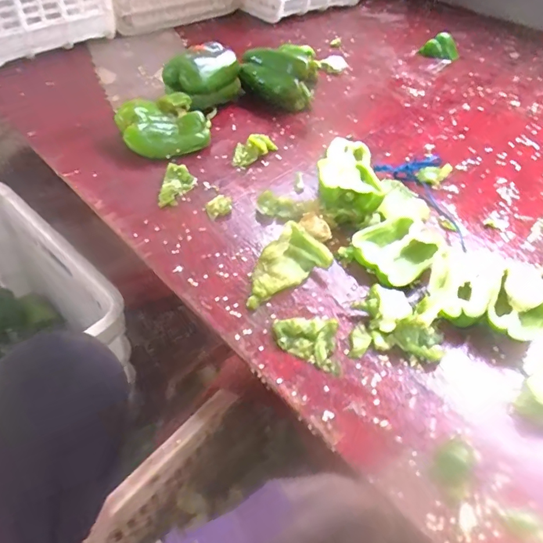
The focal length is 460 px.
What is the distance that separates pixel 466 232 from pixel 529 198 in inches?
5.29

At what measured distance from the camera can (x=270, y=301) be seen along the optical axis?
1.636 feet

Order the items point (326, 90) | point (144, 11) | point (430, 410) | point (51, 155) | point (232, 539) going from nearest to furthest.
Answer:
1. point (232, 539)
2. point (430, 410)
3. point (51, 155)
4. point (326, 90)
5. point (144, 11)

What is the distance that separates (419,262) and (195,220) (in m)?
0.280

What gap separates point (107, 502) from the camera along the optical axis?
423mm

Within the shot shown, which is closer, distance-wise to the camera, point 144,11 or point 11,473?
point 11,473

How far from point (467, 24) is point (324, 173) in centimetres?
74.5

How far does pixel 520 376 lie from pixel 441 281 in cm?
12.0

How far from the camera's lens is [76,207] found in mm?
1153

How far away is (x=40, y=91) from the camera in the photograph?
2.554 ft

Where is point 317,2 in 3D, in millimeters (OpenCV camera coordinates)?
(112, -655, 1107)

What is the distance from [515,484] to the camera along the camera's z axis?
1.230ft

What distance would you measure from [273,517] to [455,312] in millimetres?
282

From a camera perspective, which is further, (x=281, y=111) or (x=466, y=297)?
(x=281, y=111)

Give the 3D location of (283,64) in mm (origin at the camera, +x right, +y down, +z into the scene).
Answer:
(20, -347, 765)

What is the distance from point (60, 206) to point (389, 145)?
32.61 inches

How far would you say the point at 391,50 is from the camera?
0.997m

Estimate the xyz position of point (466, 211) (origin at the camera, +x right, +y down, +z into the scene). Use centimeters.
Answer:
(26.7, -8.2, 62.1)

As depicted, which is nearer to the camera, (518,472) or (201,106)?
(518,472)

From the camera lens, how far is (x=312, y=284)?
0.519 meters

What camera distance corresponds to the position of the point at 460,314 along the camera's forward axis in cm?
46.3

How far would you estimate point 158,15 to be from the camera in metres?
1.005

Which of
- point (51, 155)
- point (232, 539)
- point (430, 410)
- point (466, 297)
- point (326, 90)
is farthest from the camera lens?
point (326, 90)
